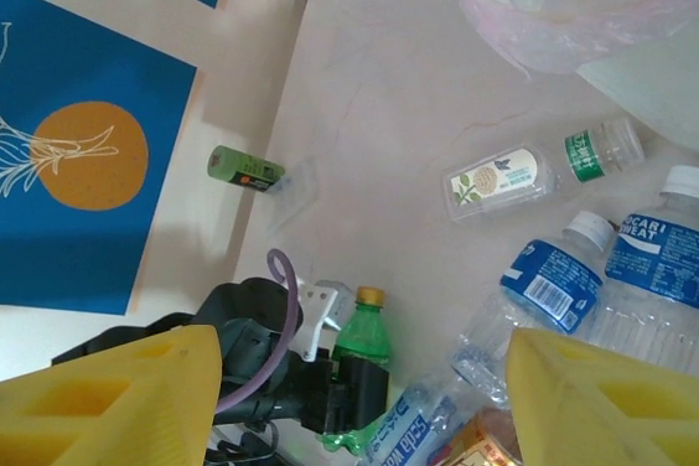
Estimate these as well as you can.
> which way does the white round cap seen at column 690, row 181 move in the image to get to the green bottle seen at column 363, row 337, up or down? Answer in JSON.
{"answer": "down"}
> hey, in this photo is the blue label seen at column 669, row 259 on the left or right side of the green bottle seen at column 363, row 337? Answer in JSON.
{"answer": "right"}
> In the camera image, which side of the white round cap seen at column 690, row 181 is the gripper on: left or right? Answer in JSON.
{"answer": "left"}
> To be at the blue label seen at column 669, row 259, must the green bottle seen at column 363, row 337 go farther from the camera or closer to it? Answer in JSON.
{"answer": "closer"}
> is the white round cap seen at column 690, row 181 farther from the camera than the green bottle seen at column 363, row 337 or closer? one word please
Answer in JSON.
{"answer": "closer"}
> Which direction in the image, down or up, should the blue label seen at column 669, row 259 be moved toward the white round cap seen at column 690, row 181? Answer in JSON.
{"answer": "up"}
